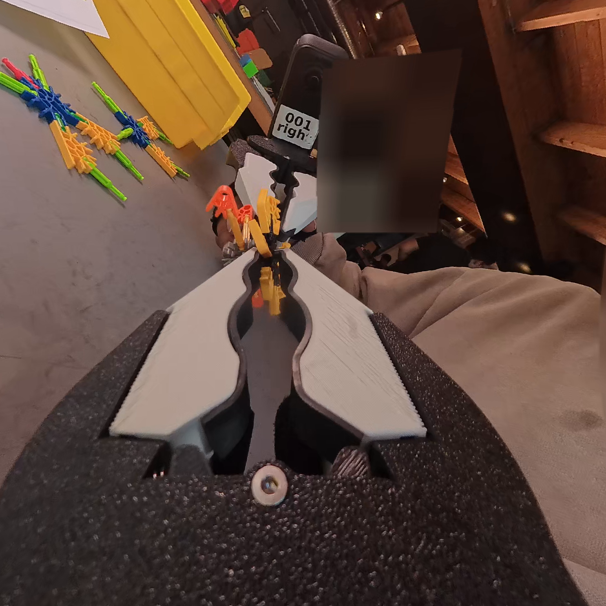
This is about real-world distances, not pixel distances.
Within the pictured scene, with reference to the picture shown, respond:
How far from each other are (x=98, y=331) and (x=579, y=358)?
37.9 centimetres

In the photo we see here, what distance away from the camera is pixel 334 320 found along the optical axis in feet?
0.313

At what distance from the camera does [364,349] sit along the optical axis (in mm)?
87

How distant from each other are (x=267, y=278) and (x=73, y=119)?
211 mm

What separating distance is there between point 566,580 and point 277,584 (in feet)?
0.138

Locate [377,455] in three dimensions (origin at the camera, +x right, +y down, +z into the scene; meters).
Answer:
(0.014, 0.029, 0.065)

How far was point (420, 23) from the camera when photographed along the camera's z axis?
136.98 inches

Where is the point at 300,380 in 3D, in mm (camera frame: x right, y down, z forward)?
(-1, 18, 77)

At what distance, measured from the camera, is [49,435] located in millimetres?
60

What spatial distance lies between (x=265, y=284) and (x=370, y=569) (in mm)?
105

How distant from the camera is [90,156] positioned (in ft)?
0.677

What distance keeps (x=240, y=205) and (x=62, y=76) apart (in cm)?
19.0

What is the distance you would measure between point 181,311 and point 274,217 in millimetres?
85

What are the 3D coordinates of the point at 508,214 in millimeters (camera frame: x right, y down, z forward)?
(2771, -1244, 4547)

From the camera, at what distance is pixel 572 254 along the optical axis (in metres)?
4.849

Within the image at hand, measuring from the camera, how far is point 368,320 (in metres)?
0.097

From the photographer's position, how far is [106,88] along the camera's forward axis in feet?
0.963

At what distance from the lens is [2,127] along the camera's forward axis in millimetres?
159
